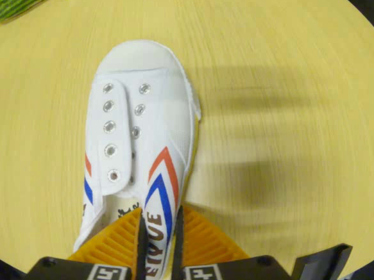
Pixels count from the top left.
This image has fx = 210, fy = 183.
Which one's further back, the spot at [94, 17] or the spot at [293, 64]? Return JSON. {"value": "spot at [94, 17]"}
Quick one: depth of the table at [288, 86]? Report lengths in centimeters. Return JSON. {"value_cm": 17.9}
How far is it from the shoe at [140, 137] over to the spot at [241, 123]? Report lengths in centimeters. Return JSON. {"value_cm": 8.8}
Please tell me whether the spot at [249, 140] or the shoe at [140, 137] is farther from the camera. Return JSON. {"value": "spot at [249, 140]"}
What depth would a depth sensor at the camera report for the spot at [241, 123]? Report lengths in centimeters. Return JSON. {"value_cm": 17.6}
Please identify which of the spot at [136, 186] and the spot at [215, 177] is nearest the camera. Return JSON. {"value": "spot at [136, 186]"}
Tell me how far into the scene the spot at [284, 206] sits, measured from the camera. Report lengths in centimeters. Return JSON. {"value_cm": 15.4}
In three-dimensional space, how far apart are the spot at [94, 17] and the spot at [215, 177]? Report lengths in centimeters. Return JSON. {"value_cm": 30.4}
